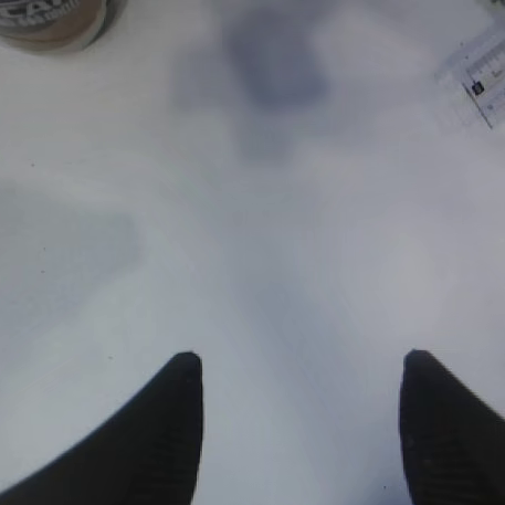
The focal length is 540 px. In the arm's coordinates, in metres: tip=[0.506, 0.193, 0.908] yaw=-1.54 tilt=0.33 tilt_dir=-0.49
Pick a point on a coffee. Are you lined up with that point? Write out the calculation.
Coffee: at (33, 24)
Where the gripper would land: (251, 290)
Gap right in the picture ~ -0.078 m
Gap up in the picture ~ 0.100 m
Picture right, in the arm's axes = (cos(yaw), sin(yaw)) = (cos(-1.54), sin(-1.54)) = (0.031, -1.000)
Picture up, in the arm's axes = (-sin(yaw), cos(yaw)) = (1.000, 0.031)
Move = gap right * picture right + gap up * picture up = -0.078 * (0.031, -1.000) + 0.100 * (1.000, 0.031) = (0.098, 0.081) m
Target = tip + move = (0.506, 0.193) + (0.098, 0.081) = (0.604, 0.274) m
Distance to move = sqrt(0.098**2 + 0.081**2) = 0.127 m
Lined up (within 0.02 m)? 0.127 >= 0.02, so no
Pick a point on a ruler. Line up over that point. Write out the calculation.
Ruler: at (500, 69)
Where the gripper would land: (251, 290)
Gap right in the picture ~ 0.119 m
Gap up in the picture ~ 0.105 m
Picture right, in the arm's axes = (cos(yaw), sin(yaw)) = (cos(-1.54), sin(-1.54)) = (0.031, -1.000)
Picture up, in the arm's axes = (-sin(yaw), cos(yaw)) = (1.000, 0.031)
Move = gap right * picture right + gap up * picture up = 0.119 * (0.031, -1.000) + 0.105 * (1.000, 0.031) = (0.109, -0.116) m
Target = tip + move = (0.506, 0.193) + (0.109, -0.116) = (0.615, 0.077) m
Distance to move = sqrt(0.109**2 + (-0.116)**2) = 0.159 m
Lined up before the move (within 0.02 m)? 0.159 >= 0.02, so no
